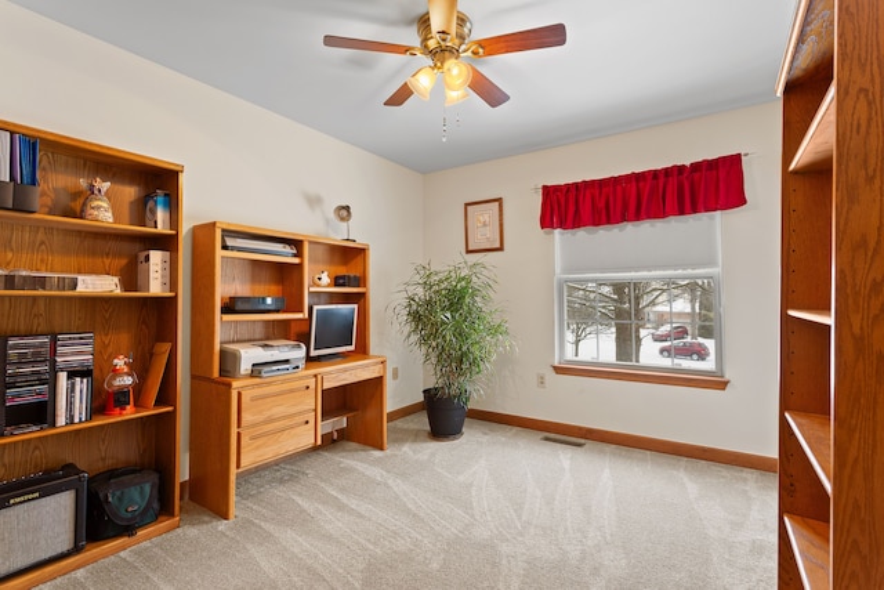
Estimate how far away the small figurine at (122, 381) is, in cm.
217.2
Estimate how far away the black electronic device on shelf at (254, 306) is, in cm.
272.5
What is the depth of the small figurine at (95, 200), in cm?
209.0
